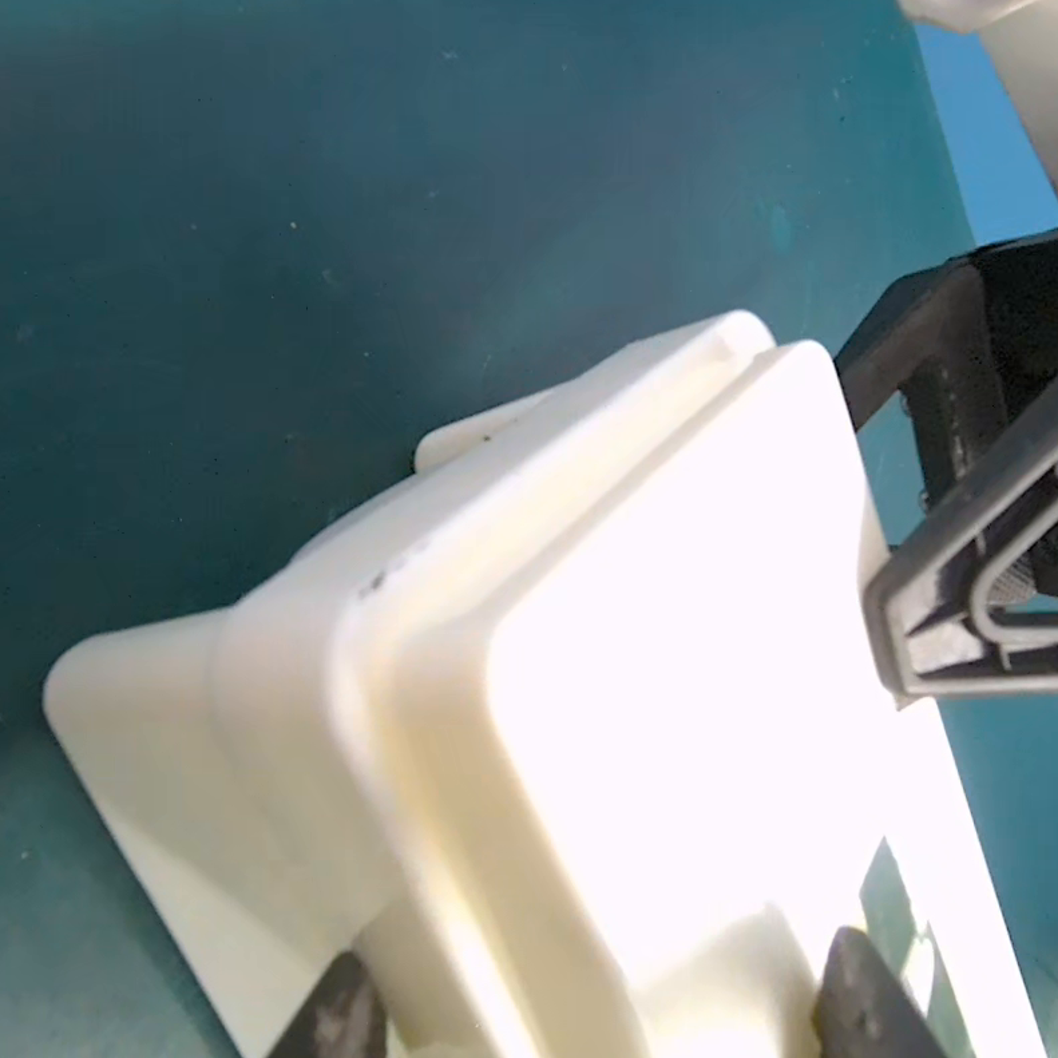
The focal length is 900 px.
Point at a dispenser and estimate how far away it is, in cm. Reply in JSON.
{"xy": [644, 689], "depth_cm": 8.6}
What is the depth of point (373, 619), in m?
0.078
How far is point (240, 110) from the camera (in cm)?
14.8
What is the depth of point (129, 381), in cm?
12.9
